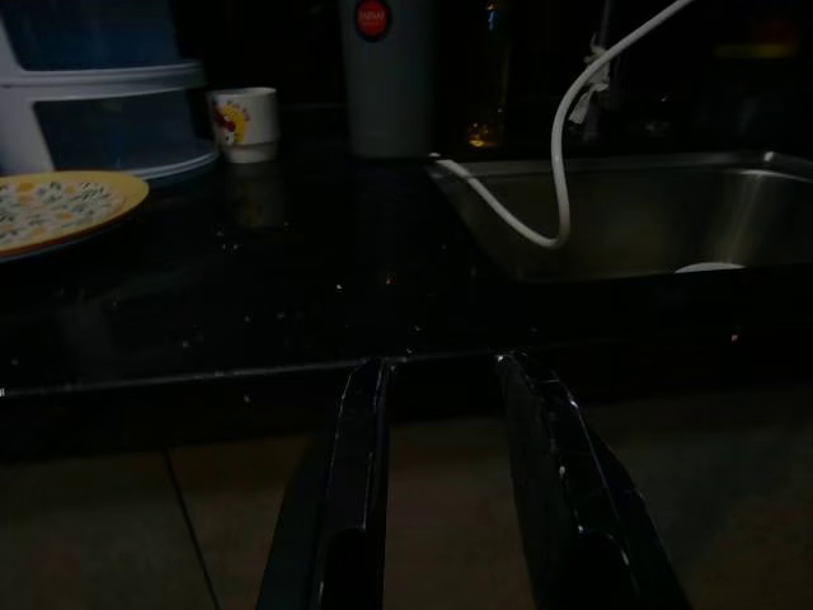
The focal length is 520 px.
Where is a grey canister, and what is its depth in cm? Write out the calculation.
Pixel: (388, 34)
Edge pixels: (346, 78), (433, 78)
Apparent size = 433 − 346 = 87 px
Real size ≈ 10.6 cm
Distance = focal length × real size ÷ apparent size = 520 × 10.6 ÷ 87 = 63.4 cm
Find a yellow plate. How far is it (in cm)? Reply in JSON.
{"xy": [48, 210], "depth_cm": 44.6}
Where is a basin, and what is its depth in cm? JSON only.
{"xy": [665, 212], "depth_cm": 74.3}
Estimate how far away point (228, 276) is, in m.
0.355
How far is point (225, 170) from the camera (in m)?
0.613
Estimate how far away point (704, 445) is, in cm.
36.1
